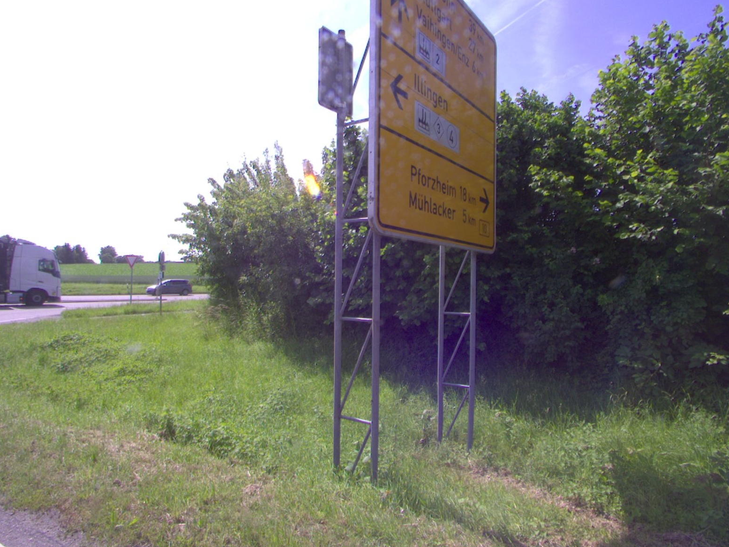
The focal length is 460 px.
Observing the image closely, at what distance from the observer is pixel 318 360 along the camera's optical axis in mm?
9186

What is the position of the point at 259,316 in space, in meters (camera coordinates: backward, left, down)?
(-11.96, 2.73, 1.09)

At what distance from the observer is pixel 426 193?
4266 mm

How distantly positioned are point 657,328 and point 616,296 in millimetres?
804

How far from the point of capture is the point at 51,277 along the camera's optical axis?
29.3 meters

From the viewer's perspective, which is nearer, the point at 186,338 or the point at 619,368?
the point at 619,368

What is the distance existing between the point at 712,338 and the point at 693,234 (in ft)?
6.55

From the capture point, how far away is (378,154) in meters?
3.42

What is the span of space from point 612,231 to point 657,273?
3.70 ft

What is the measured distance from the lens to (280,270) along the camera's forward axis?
12182mm

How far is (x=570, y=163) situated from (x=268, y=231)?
608 cm

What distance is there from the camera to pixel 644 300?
609 centimetres

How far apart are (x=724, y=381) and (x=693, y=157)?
3019 millimetres

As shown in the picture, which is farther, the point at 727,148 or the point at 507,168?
the point at 507,168

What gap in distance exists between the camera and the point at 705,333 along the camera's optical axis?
6.14 m

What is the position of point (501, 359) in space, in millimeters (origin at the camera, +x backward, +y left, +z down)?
(-7777, -2321, 1401)

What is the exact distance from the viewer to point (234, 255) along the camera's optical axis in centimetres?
1445

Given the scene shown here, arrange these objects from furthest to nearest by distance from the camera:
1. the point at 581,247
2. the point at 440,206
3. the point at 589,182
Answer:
the point at 589,182 > the point at 581,247 > the point at 440,206

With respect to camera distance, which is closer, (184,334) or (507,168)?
(507,168)

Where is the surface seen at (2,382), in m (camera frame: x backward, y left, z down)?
(-7.64, 6.03, 1.73)

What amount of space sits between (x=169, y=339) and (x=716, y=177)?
1151 cm

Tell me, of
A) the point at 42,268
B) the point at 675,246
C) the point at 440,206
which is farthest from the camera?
the point at 42,268

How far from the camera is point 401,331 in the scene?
957cm
